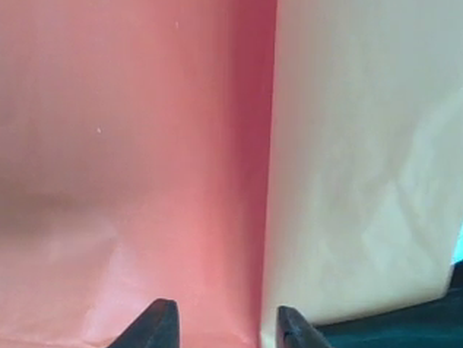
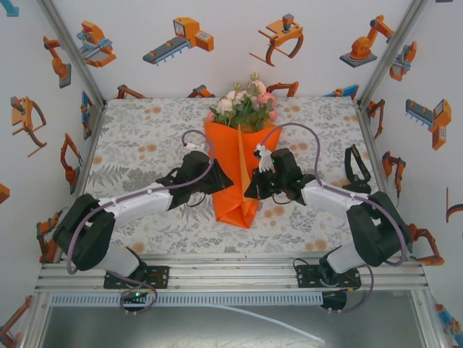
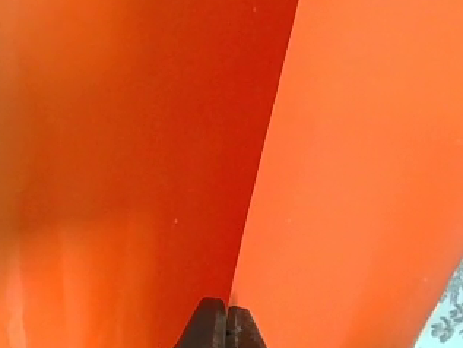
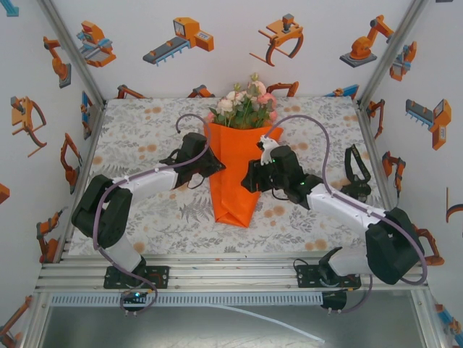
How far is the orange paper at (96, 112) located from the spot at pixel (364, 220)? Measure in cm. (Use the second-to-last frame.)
9.3
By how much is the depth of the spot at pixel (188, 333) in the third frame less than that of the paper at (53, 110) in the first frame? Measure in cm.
5.9
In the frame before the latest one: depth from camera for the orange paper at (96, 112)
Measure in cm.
17.1
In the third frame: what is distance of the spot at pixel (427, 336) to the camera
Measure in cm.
37.2
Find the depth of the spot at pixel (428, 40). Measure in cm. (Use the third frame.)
18.5
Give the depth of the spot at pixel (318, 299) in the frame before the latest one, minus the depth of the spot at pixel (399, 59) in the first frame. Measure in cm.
3.3
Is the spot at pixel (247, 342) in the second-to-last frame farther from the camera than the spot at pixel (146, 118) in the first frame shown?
nope
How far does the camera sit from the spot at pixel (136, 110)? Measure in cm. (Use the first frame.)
18.4
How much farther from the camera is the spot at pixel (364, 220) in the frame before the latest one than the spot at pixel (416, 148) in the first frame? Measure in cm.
2.7
